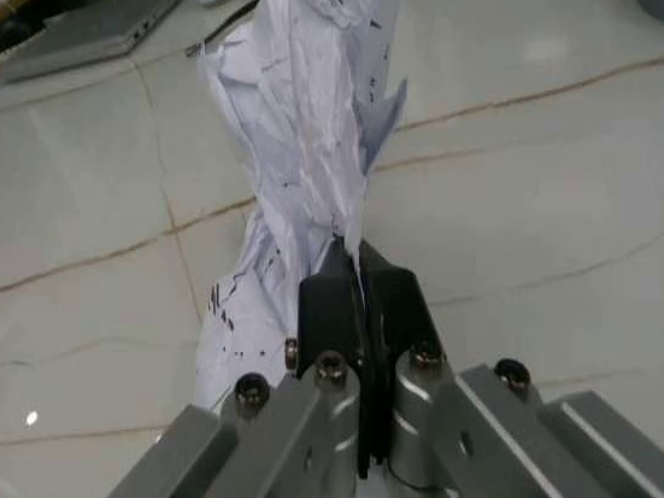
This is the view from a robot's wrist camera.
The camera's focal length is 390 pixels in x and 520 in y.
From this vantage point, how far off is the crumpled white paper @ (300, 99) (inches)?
5.5 in
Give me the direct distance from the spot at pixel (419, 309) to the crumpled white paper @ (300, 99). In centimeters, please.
7.1 cm
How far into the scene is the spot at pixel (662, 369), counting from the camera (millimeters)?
140 mm
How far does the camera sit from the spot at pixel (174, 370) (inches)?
7.5 in
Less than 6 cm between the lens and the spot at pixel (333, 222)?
no
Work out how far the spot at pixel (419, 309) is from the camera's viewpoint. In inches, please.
4.2 in
